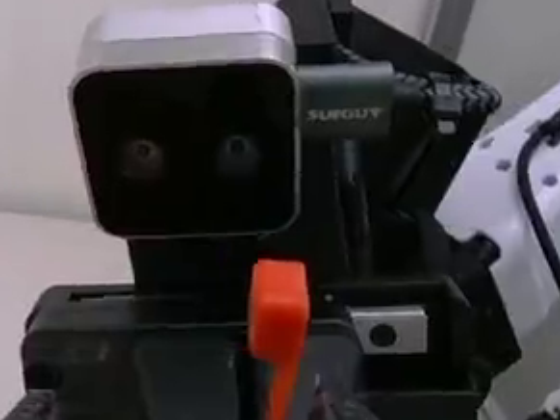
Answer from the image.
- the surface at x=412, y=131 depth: 25 cm
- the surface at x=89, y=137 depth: 14 cm
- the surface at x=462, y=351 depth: 18 cm
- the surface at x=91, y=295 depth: 18 cm
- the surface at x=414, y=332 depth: 18 cm
